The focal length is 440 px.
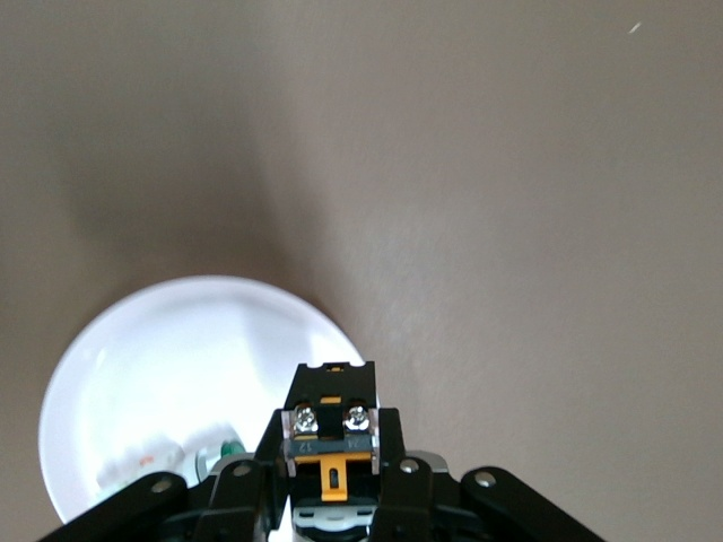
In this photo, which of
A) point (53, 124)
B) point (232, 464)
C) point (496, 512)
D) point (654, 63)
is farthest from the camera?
point (654, 63)

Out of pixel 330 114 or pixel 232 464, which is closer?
pixel 232 464

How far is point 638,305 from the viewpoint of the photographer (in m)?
0.277

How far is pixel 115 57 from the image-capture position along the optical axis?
0.231 m

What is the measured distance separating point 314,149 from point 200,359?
13.3cm

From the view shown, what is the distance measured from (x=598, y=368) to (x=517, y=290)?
0.076 m

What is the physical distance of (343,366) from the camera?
0.524 feet

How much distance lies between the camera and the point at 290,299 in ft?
0.781

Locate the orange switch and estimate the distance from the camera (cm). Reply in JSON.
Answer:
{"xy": [333, 463], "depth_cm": 13.0}

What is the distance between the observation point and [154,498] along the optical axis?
0.103 m

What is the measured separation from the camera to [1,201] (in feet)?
0.760

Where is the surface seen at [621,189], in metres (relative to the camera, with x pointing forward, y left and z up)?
(0.268, -0.159, 0.052)

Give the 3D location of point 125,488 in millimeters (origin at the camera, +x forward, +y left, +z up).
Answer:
(108, 60, -54)

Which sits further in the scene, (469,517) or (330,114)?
(330,114)

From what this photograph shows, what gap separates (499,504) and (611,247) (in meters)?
0.223

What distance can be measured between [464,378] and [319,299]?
0.102 m

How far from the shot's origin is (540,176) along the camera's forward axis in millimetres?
261

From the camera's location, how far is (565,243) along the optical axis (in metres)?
0.267
